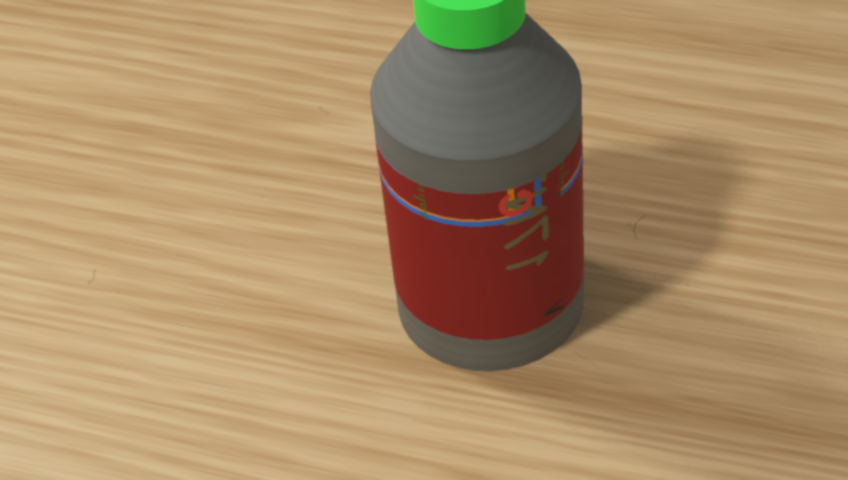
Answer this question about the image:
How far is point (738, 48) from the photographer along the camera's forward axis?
1.990ft

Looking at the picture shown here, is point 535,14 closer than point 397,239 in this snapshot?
No

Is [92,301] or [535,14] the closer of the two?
[92,301]

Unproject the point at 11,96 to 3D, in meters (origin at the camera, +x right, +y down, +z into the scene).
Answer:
(-0.154, -0.054, 0.619)

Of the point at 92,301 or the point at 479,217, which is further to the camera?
the point at 92,301

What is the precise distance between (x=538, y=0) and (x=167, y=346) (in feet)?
0.683

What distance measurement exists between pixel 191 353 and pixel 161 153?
9.7 centimetres

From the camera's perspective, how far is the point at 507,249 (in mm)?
472

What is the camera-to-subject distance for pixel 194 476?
19.30 inches

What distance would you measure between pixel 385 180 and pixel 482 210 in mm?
33

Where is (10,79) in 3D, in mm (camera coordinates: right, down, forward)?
(-156, -61, 627)

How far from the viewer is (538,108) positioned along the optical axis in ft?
1.468

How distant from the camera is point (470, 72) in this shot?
441 mm

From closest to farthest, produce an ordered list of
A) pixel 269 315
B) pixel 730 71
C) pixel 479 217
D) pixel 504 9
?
pixel 504 9, pixel 479 217, pixel 269 315, pixel 730 71

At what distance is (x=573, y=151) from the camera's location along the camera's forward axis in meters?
0.465

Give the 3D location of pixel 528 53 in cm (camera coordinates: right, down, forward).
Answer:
(2.8, -5.0, 44.6)

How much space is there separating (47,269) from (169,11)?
13.9 centimetres

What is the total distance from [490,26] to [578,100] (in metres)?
0.040

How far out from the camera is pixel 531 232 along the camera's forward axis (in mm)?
470

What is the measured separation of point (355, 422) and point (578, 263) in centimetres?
8.3

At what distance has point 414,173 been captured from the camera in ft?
1.501

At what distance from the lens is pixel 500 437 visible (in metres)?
0.492

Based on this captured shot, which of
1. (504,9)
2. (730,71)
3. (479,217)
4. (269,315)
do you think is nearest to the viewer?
(504,9)
